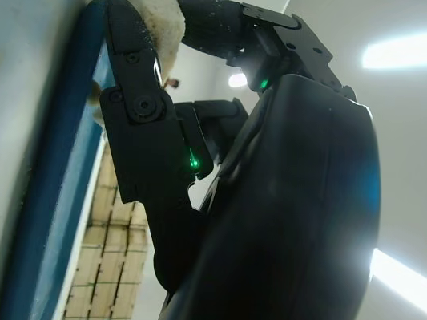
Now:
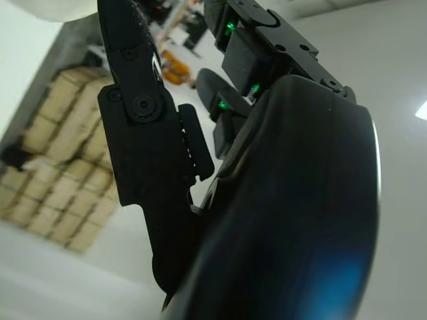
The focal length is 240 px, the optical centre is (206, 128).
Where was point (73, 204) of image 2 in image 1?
[101, 272]
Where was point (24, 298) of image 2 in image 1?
out of view
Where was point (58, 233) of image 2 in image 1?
[98, 308]
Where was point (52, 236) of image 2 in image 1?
[92, 315]
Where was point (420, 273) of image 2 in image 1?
[426, 189]
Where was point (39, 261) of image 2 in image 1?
out of view
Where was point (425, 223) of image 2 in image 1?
[411, 148]
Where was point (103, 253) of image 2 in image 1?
[148, 309]
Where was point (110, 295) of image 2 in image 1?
out of view
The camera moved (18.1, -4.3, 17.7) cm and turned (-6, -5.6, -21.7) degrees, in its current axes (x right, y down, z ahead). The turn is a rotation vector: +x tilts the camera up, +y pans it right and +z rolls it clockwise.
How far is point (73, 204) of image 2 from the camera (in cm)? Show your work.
In image 1: (101, 272)
Lens distortion: small
Without the rotation = (101, 272) rotated by (6, 5.6, 21.7) degrees = (95, 195)
Disparity in x = 95 - 73 = 22 px
Pixels from centre = 95 - 206 = -111 px
Depth = (focal length × move right - pixels from centre × move ahead) / disparity = (240 × 18.1 - (-111) × 17.7) / 22 = (4344 - (-1964.7)) / 22 = 6308.7 / 22 = 286.8 cm
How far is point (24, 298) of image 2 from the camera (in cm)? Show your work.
In image 1: out of view, so can't triangulate
Estimated depth ≈ 279.1 cm
